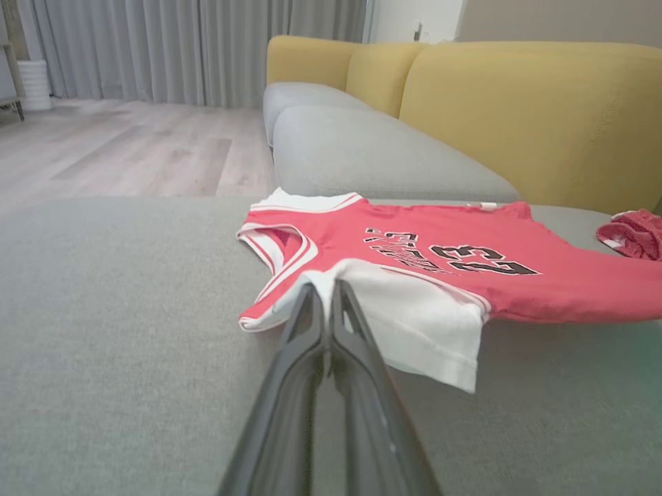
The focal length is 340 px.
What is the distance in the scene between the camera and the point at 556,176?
2.584 feet

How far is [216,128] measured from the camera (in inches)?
101.22

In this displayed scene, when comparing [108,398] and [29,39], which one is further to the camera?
[29,39]

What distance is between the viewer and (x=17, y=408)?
0.641 feet

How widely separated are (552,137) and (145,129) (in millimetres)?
2463

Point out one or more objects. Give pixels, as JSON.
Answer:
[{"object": "garment", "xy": [574, 290]}]

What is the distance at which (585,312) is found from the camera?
228mm

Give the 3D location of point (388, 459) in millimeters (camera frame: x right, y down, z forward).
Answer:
(10, 36, 55)

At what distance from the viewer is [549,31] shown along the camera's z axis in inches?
46.67

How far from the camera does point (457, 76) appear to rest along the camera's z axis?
3.968 ft

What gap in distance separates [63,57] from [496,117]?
12.751ft

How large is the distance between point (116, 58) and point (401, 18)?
8.624ft

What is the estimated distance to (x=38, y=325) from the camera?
25.0 centimetres

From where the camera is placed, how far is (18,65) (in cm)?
231.5

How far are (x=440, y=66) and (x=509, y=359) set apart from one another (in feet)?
4.41

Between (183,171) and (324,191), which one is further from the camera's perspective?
(183,171)

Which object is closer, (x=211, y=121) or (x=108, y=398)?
(x=108, y=398)

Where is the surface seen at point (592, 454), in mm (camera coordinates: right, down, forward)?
(182, 144, 222)
